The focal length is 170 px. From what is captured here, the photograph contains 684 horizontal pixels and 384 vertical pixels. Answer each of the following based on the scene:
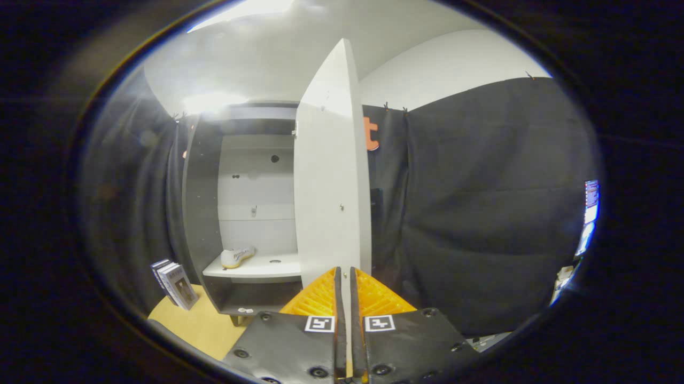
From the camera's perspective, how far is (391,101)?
135.3 cm

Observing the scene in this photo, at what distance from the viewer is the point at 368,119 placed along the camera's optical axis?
1.106 m

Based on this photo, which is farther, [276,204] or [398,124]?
[398,124]

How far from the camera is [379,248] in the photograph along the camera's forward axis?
1087mm

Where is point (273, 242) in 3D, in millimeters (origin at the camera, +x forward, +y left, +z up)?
(699, 316, -221)

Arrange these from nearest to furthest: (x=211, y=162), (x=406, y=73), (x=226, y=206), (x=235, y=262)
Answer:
1. (x=235, y=262)
2. (x=211, y=162)
3. (x=226, y=206)
4. (x=406, y=73)

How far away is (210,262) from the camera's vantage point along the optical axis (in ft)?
1.399

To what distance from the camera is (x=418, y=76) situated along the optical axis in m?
1.035

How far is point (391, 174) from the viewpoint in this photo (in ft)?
3.595

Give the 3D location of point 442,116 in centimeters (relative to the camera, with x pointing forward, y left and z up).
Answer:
(86.0, -60.7, 60.0)

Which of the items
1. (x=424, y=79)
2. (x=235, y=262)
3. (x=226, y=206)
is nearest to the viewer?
(x=235, y=262)

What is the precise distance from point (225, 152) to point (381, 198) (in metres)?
0.924

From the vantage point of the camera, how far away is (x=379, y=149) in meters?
1.111

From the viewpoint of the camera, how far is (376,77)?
1547mm

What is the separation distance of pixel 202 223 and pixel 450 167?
1172 millimetres

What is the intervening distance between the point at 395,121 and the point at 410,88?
48.2cm

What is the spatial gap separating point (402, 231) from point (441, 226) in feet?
0.979

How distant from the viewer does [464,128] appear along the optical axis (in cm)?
73.7

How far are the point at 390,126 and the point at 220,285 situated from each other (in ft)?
4.601

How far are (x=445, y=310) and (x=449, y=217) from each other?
676 mm

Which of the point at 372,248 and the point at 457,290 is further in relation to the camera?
the point at 372,248

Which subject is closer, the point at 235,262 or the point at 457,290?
the point at 235,262

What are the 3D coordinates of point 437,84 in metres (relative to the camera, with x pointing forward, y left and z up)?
(0.888, -0.685, 0.987)
